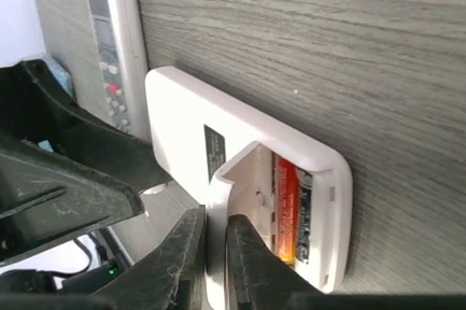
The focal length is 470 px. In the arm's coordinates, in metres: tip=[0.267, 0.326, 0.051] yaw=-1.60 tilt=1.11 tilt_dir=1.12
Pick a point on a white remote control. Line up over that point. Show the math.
White remote control: at (112, 4)
Going straight down, the gripper lands at: (271, 203)
Offset right in the picture ≈ -0.154 m
Offset up in the picture ≈ 0.042 m
Picture right, in the arm's axes = (cos(yaw), sin(yaw)) = (cos(-1.60), sin(-1.60)) = (-0.029, -1.000)
Picture up, in the arm's axes = (-sin(yaw), cos(yaw)) = (1.000, -0.029)
Move = offset right * picture right + offset up * picture up = -0.154 * (-0.029, -1.000) + 0.042 * (1.000, -0.029) = (0.046, 0.153) m
Target = tip + move = (0.267, 0.326) + (0.046, 0.153) = (0.313, 0.479) m
Distance to move = sqrt(0.046^2 + 0.153^2) = 0.160 m
Lined up already (within 0.02 m)? 0.160 >= 0.02, so no
